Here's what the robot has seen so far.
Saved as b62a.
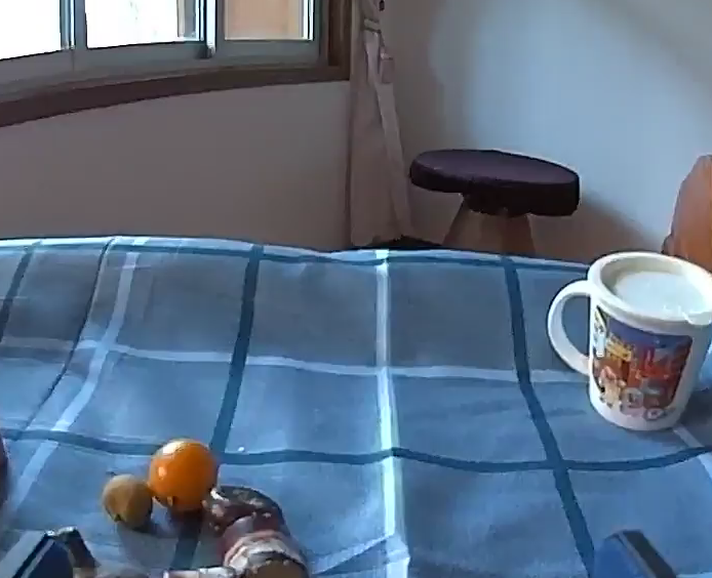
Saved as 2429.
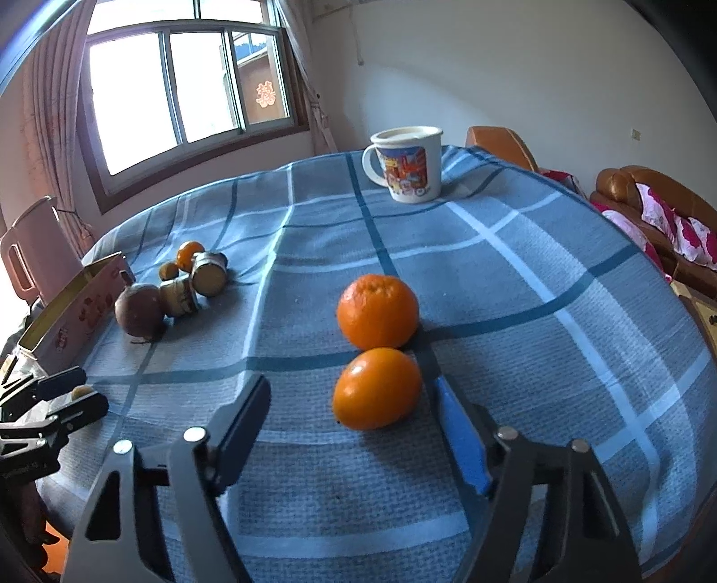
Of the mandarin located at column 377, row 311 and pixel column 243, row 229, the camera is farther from pixel column 243, row 229.
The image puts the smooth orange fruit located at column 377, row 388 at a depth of 10.5 cm.
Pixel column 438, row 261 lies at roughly 22.0 cm from the camera.
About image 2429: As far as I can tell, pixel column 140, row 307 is 18.0 cm from the camera.
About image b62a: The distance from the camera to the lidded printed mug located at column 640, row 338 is 36.2 cm.
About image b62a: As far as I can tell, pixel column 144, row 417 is 38.0 cm from the camera.
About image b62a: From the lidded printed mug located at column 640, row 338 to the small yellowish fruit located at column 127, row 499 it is 31.0 cm.
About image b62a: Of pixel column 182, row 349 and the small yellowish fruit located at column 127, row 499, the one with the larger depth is pixel column 182, row 349.
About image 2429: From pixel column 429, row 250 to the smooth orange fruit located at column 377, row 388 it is 16.7 cm.
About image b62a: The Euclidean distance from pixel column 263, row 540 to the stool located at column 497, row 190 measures 197.1 cm.
